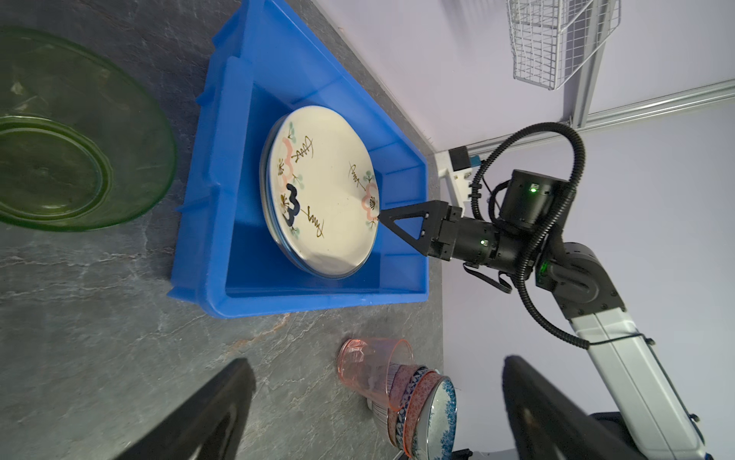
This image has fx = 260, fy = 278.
Input: My camera shows the blue plastic bin at pixel (274, 72); should I move up or down in this frame to point straight at it?
Output: I'd say up.
Input: would 400 millimetres of forward travel leave the gripper short of the blue plastic bin at pixel (274, 72)
Output: no
Input: Compared with the jaws, is the blue plastic bin at pixel (274, 72) on the left or the right?
Output: left
